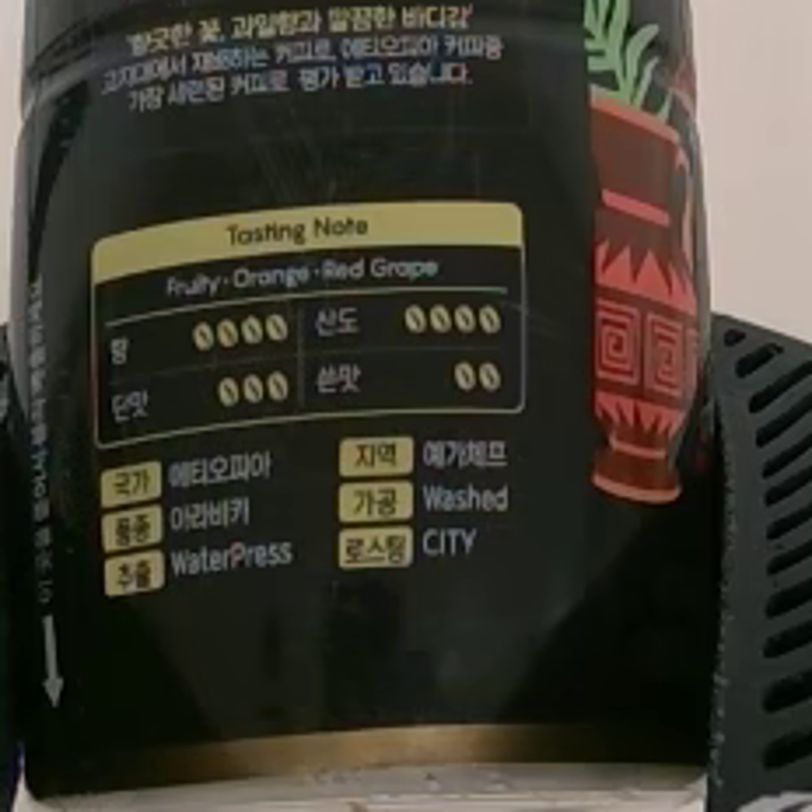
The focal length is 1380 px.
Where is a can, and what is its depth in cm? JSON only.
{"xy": [358, 257], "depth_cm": 9.7}
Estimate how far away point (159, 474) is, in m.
0.10
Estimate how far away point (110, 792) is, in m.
0.10
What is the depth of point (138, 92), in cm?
10.1
